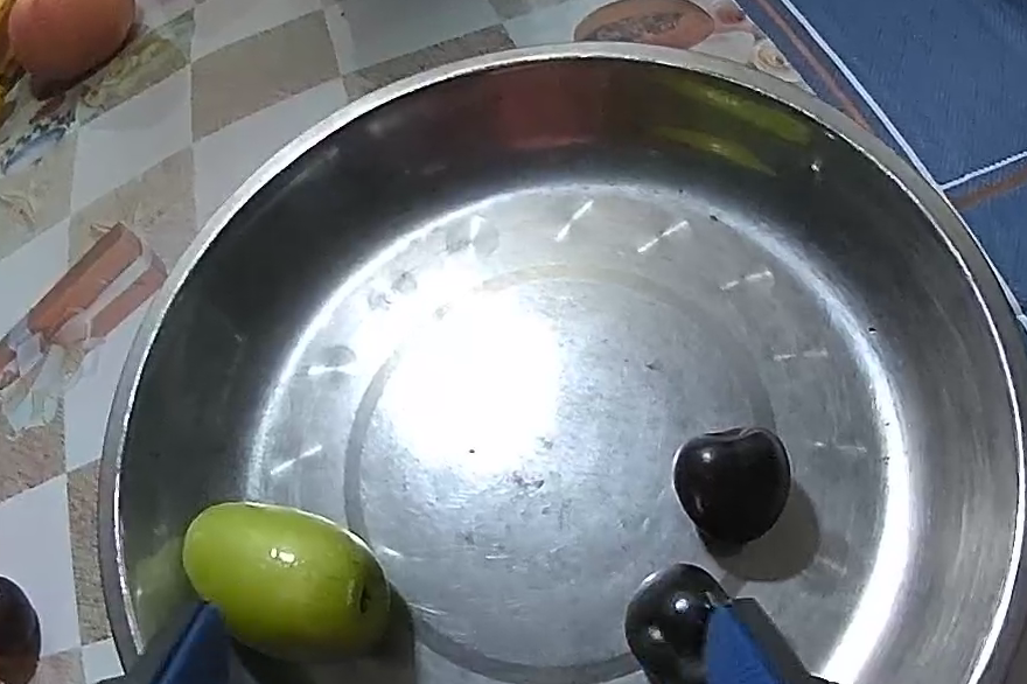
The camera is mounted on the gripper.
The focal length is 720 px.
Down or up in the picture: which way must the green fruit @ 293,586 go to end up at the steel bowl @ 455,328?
Up
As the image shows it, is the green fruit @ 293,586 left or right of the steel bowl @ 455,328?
Left
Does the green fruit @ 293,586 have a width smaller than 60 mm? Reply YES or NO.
YES
